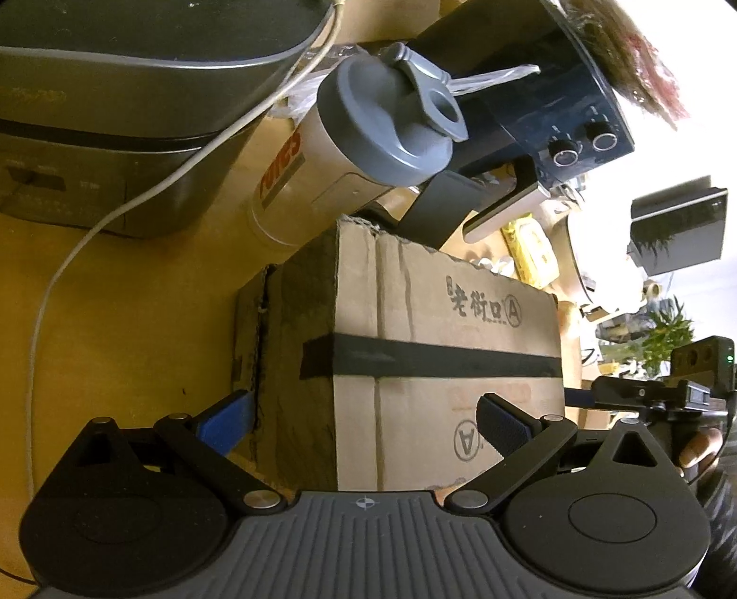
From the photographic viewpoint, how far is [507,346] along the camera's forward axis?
216 mm

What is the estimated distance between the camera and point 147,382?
0.217 meters

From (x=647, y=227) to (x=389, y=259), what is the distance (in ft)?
8.806

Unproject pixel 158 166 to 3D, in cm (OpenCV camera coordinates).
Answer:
(-9.4, -6.1, 13.0)

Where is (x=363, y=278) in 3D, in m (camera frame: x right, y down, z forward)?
(-0.002, -0.009, 0.158)

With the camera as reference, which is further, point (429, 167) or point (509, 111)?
point (509, 111)

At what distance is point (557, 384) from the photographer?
0.250 m

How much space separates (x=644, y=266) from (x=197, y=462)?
2.527m

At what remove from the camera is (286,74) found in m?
0.130

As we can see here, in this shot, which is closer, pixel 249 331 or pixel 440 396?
pixel 440 396

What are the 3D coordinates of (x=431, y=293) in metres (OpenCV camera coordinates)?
(0.033, -0.003, 0.183)

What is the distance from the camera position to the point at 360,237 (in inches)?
6.38

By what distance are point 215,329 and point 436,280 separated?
6.92 inches

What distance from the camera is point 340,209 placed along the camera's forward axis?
0.242 meters

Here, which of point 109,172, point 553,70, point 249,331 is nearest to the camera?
point 109,172

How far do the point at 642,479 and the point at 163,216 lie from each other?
243 millimetres

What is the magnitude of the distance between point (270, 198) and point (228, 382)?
14.6 cm

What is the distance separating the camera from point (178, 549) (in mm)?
41

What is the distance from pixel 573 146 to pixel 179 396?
458mm

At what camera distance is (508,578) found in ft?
0.125

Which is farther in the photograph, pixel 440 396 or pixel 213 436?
pixel 440 396

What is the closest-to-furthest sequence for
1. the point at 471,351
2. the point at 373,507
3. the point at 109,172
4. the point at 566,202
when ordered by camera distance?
the point at 373,507
the point at 109,172
the point at 471,351
the point at 566,202

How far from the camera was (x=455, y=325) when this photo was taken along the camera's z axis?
18.8cm
